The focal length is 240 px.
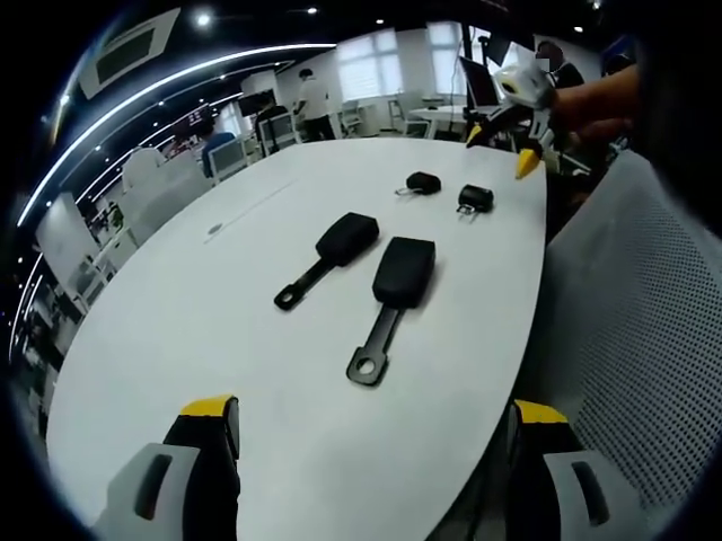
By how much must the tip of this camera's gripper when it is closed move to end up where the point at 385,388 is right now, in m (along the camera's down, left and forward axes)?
(0.021, -0.007, 0.060)

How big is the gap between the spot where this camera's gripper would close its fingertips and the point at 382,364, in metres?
0.070

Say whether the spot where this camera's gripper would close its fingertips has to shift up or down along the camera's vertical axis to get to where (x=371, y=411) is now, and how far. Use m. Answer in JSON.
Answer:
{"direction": "down", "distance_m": 0.036}

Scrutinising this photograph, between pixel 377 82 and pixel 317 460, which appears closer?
pixel 317 460

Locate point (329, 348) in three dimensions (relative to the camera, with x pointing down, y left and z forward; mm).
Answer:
(55, 37, 207)

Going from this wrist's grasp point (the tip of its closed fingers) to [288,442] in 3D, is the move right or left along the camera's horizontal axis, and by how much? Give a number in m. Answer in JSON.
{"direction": "left", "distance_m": 0.069}

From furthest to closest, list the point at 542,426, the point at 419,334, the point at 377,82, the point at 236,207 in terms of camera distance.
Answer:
1. the point at 377,82
2. the point at 236,207
3. the point at 419,334
4. the point at 542,426

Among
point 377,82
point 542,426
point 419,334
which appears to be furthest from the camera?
point 377,82

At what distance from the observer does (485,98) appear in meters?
0.636

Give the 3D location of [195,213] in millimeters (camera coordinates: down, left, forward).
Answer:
(-224, 538, 564)

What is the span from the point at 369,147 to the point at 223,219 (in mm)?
492

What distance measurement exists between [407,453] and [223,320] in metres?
0.244

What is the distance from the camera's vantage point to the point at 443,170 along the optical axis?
457 mm

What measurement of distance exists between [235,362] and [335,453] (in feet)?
0.449

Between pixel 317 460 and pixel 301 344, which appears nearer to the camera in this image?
pixel 317 460

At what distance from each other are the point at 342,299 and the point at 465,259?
0.145 meters

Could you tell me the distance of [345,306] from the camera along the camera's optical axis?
0.238 meters

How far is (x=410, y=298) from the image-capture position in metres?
0.213

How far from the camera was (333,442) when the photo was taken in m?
0.150

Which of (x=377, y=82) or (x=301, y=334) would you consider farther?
(x=377, y=82)

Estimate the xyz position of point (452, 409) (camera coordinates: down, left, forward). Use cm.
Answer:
(9.2, -6.0, 15.4)

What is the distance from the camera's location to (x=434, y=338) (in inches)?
7.82

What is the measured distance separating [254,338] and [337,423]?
0.126 meters

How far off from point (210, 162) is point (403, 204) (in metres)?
2.030

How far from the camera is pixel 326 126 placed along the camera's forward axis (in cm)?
244.3

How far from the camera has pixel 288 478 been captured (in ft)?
0.425

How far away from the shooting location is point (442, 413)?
15.4cm
